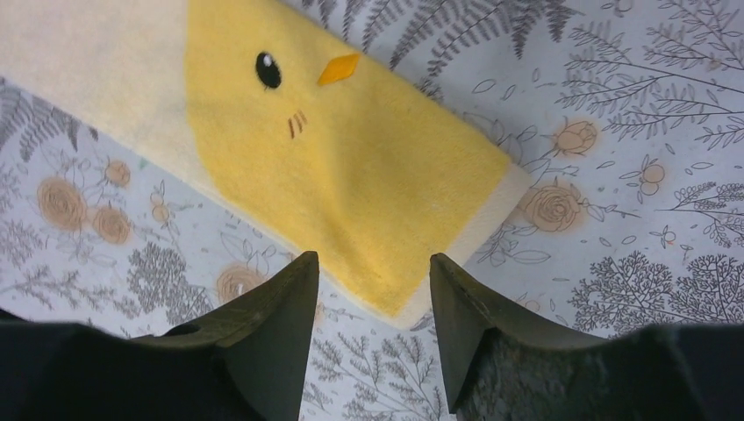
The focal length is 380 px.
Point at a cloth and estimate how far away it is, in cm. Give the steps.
Position in the image: (345, 164)
Opposite edges: (202, 192), (312, 23)
Apparent size = √((312 - 202)² + (192 - 23)²) = 202 px
Actual size ≈ 12.5 cm
Distance from the camera = focal length × actual size / apparent size = 380 × 12.5 / 202 = 23.5 cm
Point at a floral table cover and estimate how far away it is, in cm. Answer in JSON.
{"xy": [595, 83], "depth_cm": 19.2}
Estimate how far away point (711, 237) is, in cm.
20.1
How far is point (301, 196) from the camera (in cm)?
23.1
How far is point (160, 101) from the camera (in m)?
0.235
